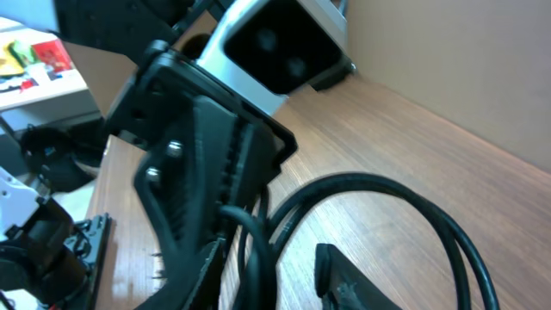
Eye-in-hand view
**How far away from the viewer does point <146, 176> sit (millimeters)?**
Around 140 millimetres

**How far away from the viewer does point <65, 26> sit (millimeters)?**
Around 173 millimetres

**How far away from the viewer does point <22, 108> sit (millimeters)?**
Around 1838 millimetres

**How far away from the viewer does point <453, 142> sit (millimeters)?**
Around 553 millimetres

**How far away from the viewer does point <36, 59> sit (millimeters)?**
Around 1761 millimetres

